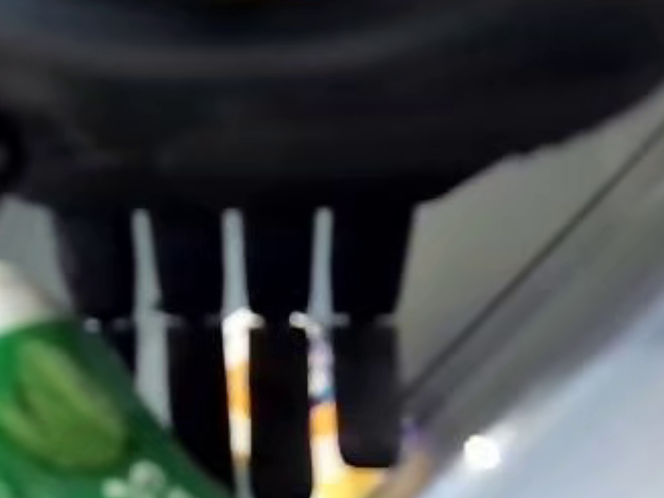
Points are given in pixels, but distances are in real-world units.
Prompt: dist the point at (160,191) to the point at (134,227)?
Response: 0.032 m.

Prompt: dist the point at (438,31) to the point at (247,207)?
a: 0.014 m
b: 0.039 m
c: 0.019 m
d: 0.027 m
Response: b

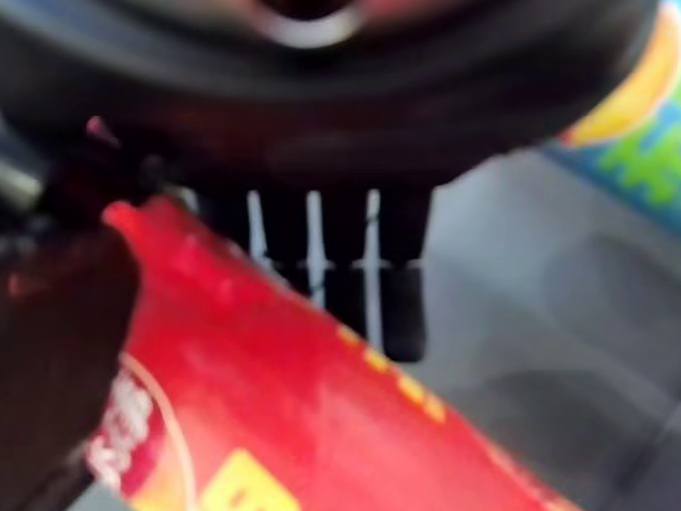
Prompt: dist the point at (333,178) to the point at (482,149)?
a: 0.056 m
b: 0.027 m
Response: b

Prompt: dist the point at (153,449) to the point at (17,101)?
a: 0.069 m
b: 0.115 m
c: 0.042 m
d: 0.025 m
Response: a

